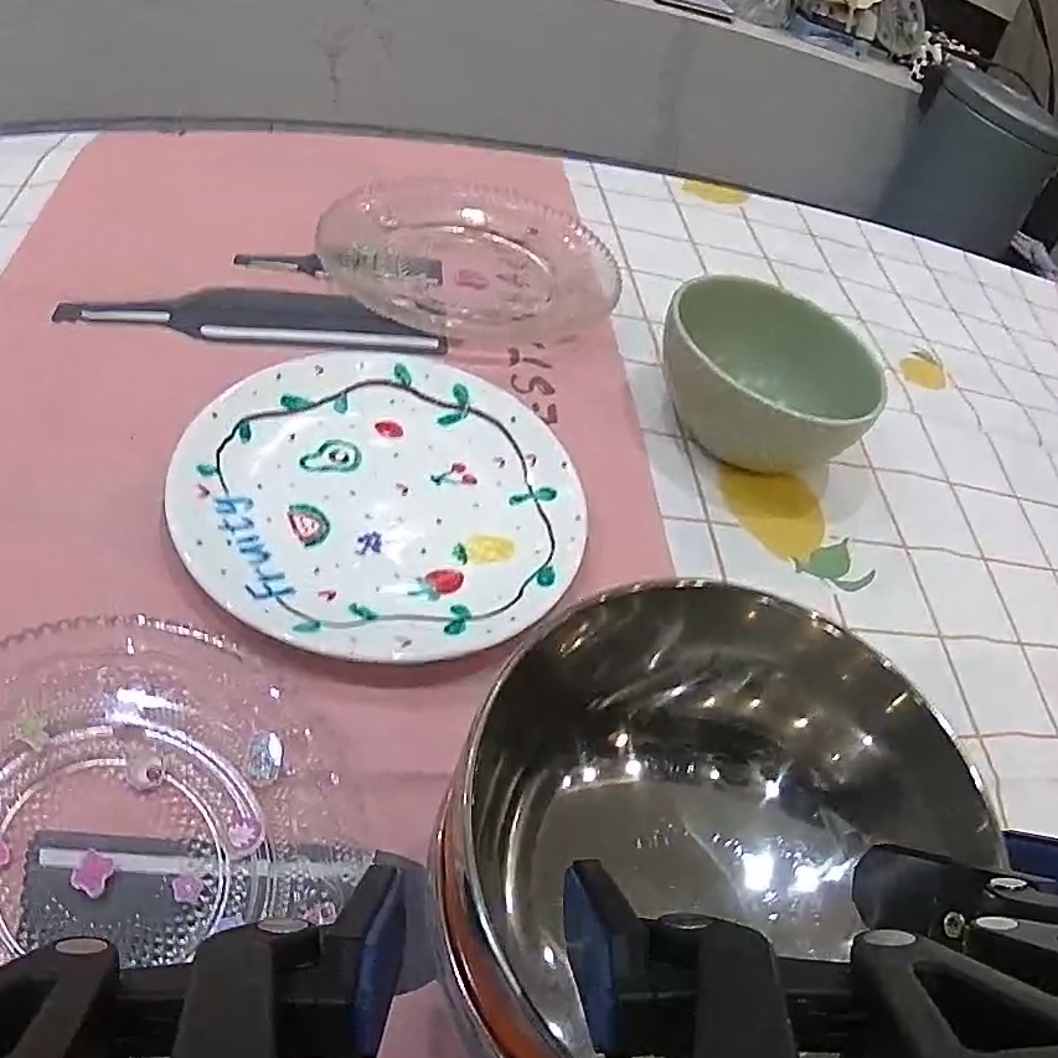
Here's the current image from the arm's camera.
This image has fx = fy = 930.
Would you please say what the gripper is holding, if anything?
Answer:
Nothing clearly held
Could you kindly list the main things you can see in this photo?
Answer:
Fruit-painted plate, clear plates, green bowl, shiny metal bowl, checked tablecloth, pink mat, grey bin, black gripper jaws
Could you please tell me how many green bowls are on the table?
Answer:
One
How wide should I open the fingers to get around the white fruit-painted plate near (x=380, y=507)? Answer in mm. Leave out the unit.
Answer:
152
